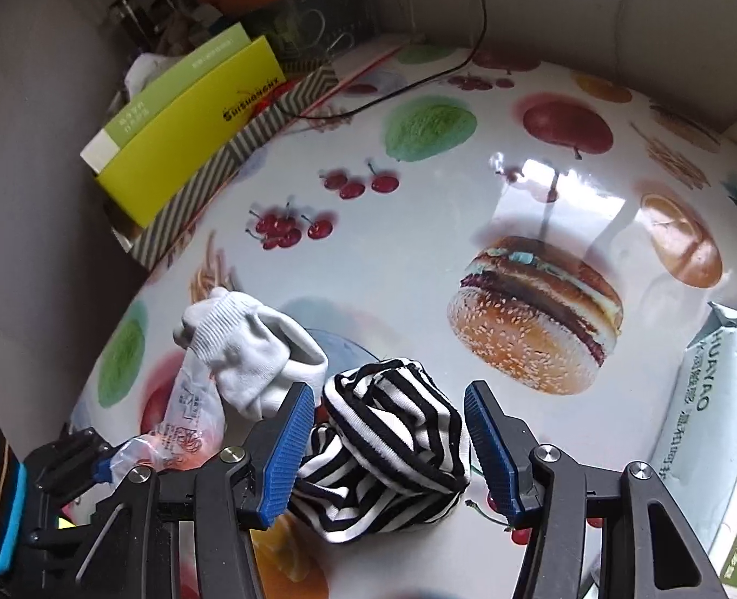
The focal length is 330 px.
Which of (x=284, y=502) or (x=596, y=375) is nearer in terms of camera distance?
(x=284, y=502)

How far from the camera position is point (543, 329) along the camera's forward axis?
0.15m

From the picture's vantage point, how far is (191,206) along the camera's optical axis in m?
0.30

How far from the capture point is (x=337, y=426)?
0.429ft

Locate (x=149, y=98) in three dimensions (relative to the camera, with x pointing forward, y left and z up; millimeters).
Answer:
(257, 246, 220)

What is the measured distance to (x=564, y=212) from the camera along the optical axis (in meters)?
0.18

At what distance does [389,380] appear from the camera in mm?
133

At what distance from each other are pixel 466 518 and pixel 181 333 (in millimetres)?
185

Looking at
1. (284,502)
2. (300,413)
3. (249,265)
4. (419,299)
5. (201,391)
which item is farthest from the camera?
(249,265)

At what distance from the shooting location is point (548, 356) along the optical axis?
0.486 ft

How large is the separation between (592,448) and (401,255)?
0.15m

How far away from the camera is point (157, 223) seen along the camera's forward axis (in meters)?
0.28

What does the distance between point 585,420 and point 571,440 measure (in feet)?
0.04

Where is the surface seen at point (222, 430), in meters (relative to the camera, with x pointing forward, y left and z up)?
(0.139, 0.070, -0.062)

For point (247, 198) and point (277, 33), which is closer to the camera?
point (247, 198)

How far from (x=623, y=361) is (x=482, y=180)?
150 mm

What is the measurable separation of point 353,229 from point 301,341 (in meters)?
0.09

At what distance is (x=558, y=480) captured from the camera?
60mm

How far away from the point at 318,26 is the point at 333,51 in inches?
1.99

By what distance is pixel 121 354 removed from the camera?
0.805ft

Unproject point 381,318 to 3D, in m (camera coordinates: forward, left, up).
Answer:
(0.186, -0.007, -0.011)

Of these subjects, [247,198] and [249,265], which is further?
[247,198]

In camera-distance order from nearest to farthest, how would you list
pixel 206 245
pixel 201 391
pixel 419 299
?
pixel 201 391
pixel 419 299
pixel 206 245
